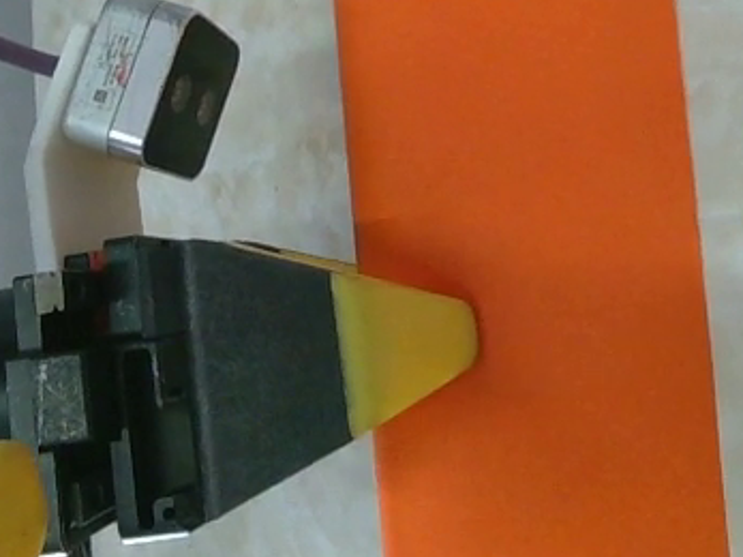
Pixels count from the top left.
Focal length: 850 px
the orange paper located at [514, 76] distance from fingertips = 12.6 centimetres.
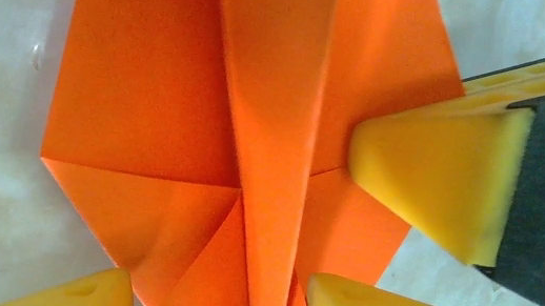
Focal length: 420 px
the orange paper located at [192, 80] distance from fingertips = 4.9 centimetres.
